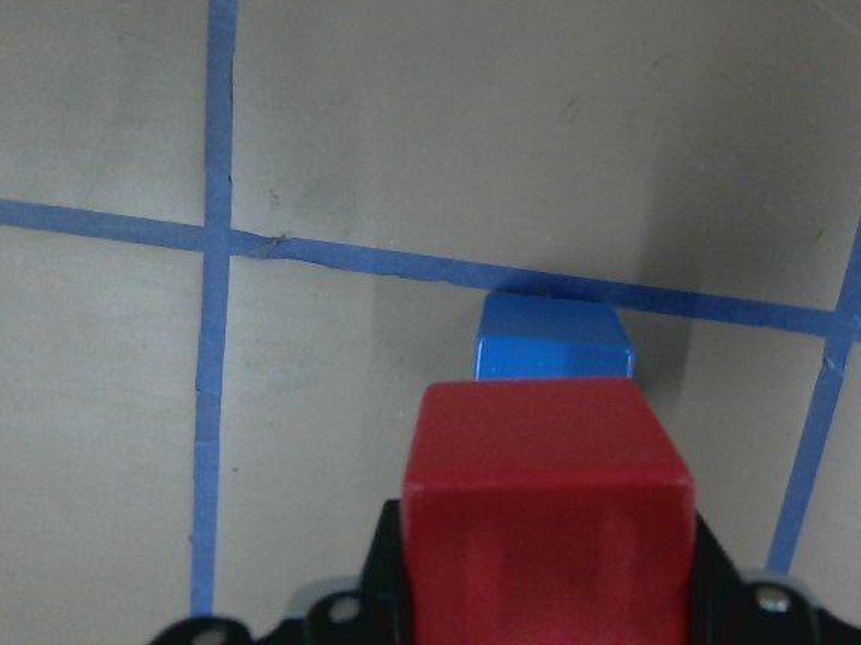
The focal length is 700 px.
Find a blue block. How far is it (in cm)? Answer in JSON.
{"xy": [532, 337], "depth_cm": 21.8}
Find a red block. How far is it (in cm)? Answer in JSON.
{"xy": [549, 498], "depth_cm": 12.1}
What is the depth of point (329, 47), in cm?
24.4
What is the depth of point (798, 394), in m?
0.27
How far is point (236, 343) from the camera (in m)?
0.27
